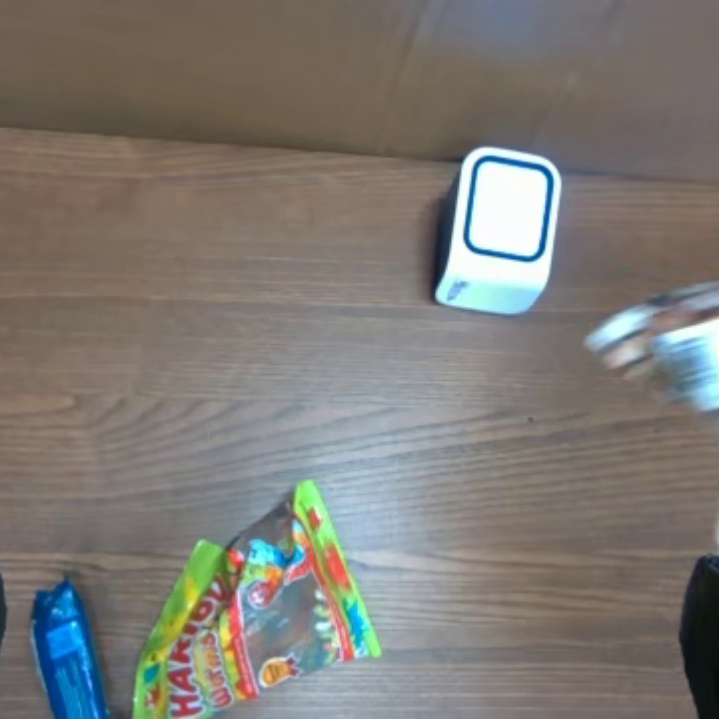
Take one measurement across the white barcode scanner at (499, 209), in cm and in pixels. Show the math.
Physical size ≈ 13.8 cm
Edges: (487, 310), (507, 149)
Size in the image = √((507 - 487)² + (310 - 149)²) = 162 px
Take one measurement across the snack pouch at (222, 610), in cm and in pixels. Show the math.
Physical size ≈ 15.1 cm
Edges: (148, 637), (346, 567)
Size in the image = √((346 - 148)² + (637 - 567)²) = 210 px
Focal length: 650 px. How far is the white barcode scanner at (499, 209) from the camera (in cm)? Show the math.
Distance = focal length · physical size / size in the image = 650 · 13.8 / 162 = 55.4 cm
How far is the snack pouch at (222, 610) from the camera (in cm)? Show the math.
Distance = focal length · physical size / size in the image = 650 · 15.1 / 210 = 46.7 cm
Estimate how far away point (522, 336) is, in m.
0.60
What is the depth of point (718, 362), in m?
0.29
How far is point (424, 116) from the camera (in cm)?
60.1
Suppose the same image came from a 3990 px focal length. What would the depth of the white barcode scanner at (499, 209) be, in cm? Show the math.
Distance = focal length · physical size / size in the image = 3990 · 13.8 / 162 = 339.9 cm
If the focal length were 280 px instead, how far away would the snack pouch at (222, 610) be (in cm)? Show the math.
Distance = focal length · physical size / size in the image = 280 · 15.1 / 210 = 20.1 cm
